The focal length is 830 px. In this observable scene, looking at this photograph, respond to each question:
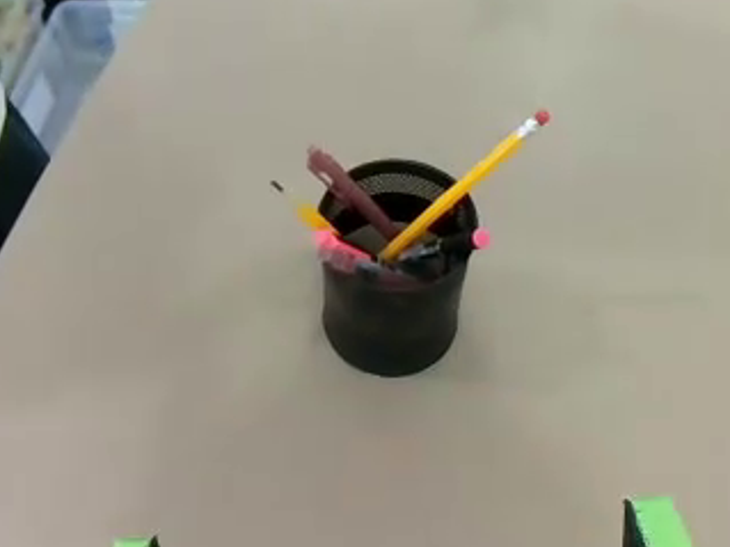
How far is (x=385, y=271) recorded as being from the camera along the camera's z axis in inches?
15.93

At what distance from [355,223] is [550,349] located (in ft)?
0.47

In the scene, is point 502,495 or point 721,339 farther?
point 721,339

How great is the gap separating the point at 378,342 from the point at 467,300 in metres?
0.09

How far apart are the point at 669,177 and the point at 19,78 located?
155.0 centimetres

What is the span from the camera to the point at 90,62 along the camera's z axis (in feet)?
6.14

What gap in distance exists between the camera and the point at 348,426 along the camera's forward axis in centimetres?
46.8

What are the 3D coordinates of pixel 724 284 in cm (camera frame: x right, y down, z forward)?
(24.1, 0.6, 52.2)

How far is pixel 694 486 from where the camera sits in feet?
1.47

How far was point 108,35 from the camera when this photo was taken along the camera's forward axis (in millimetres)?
1823

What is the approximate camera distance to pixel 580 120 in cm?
59.4

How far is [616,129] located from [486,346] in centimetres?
21.2

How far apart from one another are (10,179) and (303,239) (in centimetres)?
39.5

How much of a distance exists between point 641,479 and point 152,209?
35.7 cm

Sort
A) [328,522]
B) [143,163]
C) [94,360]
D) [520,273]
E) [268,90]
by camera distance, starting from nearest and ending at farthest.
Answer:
[328,522] < [94,360] < [520,273] < [143,163] < [268,90]

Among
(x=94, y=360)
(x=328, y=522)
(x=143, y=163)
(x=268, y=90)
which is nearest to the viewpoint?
(x=328, y=522)

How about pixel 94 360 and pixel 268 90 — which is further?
pixel 268 90

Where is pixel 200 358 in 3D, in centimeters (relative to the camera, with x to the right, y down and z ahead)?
(-9.9, 5.0, 48.8)

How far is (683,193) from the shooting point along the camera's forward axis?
561 mm

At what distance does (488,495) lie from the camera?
1.468 ft

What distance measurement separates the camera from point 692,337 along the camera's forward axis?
0.50 meters

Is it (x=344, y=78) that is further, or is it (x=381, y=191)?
(x=344, y=78)

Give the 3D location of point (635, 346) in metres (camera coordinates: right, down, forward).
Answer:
(0.168, 0.045, 0.497)
